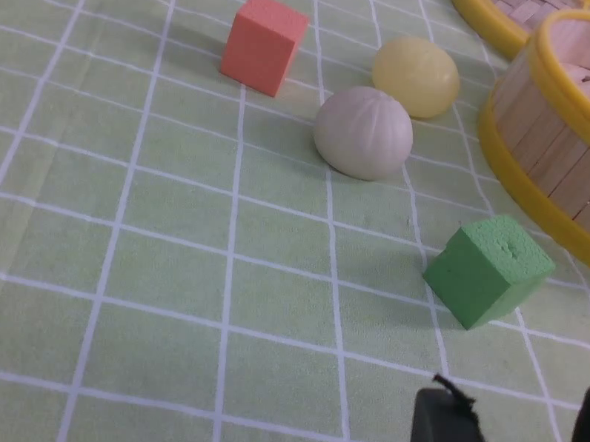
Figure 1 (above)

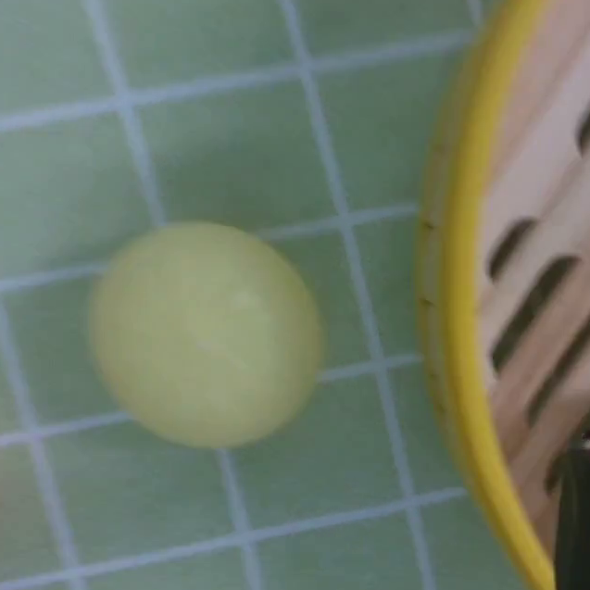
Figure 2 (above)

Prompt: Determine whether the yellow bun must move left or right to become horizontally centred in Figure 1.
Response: Left

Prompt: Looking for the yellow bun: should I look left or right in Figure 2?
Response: Left

